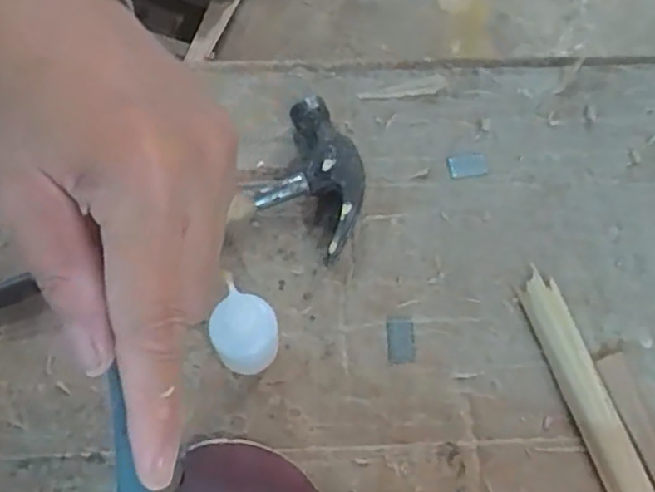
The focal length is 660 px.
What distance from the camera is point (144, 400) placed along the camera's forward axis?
171 mm

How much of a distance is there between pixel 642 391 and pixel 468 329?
0.331ft

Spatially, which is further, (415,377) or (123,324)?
(415,377)

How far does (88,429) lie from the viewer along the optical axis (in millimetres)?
353

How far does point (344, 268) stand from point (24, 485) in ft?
0.677

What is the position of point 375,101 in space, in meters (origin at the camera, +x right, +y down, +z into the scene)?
(0.032, -0.095, 0.435)

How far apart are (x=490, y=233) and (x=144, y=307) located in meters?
0.277

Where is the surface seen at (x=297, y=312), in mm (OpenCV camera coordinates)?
(-18, 39, 380)

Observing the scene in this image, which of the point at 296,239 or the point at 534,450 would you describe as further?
the point at 296,239

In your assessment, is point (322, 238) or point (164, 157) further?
point (322, 238)

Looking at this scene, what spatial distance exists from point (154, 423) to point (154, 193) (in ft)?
0.200

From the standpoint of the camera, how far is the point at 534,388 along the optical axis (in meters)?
0.371

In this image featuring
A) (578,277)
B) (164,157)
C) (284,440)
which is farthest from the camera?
(578,277)

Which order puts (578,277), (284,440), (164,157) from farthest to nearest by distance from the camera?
(578,277)
(284,440)
(164,157)

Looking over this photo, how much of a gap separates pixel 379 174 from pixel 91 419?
0.221m

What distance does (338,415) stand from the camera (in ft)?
1.182

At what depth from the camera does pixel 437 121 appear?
1.414ft

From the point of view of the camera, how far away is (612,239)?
1.325 feet

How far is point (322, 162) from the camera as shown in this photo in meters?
0.393

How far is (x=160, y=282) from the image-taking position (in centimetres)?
17.0

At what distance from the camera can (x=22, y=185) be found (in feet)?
0.589

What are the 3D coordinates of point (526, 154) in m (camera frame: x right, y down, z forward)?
(0.128, -0.059, 0.424)

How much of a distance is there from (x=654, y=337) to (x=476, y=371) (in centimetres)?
10.7
